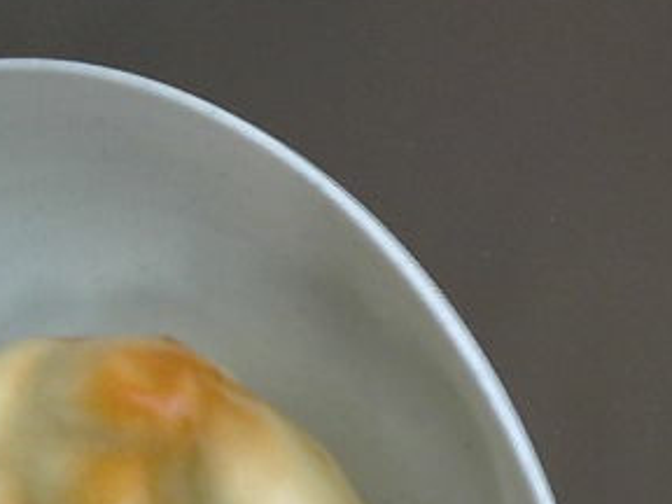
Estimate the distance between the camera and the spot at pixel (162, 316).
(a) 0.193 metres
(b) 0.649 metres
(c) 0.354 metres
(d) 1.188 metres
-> a
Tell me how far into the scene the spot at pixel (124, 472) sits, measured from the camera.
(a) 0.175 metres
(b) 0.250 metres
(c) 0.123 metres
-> a
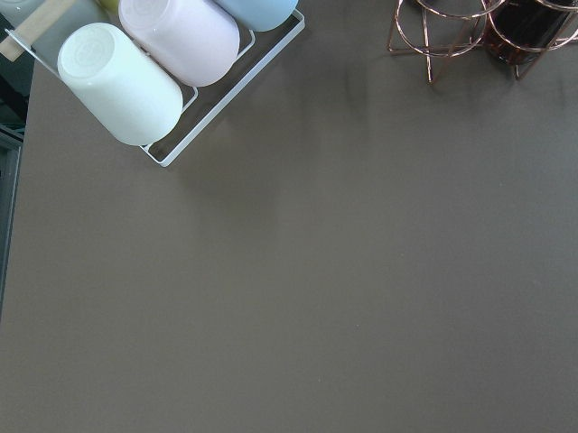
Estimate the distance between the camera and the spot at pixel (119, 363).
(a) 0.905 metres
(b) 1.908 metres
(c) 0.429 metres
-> c
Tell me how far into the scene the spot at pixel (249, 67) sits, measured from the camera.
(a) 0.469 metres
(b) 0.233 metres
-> a
